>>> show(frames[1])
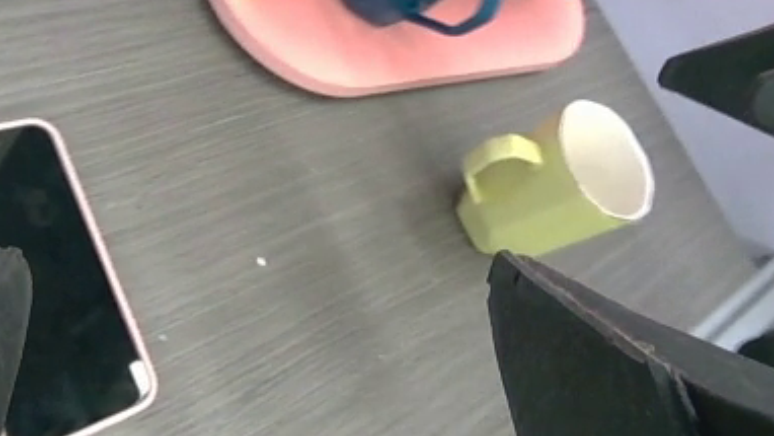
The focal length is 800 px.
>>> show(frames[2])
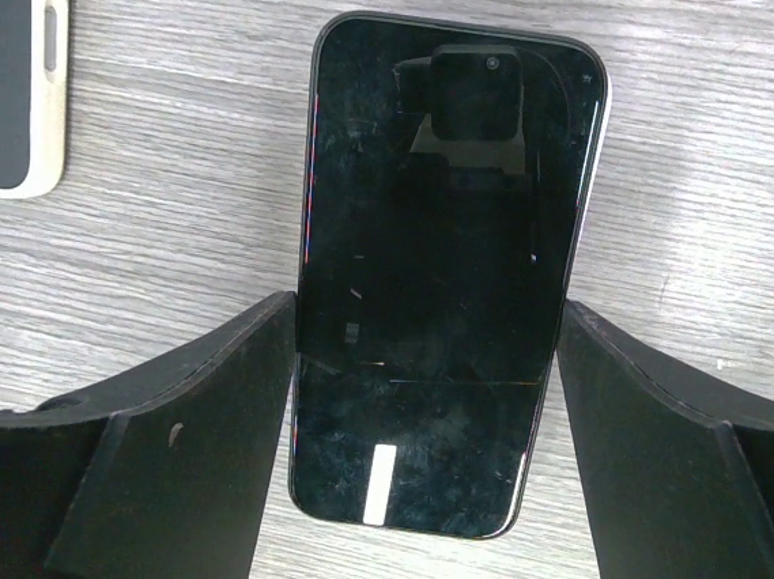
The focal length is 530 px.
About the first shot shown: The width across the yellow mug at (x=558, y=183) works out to 78 mm.
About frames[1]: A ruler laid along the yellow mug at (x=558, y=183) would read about 127 mm.
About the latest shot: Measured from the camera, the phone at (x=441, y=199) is 136 mm away.
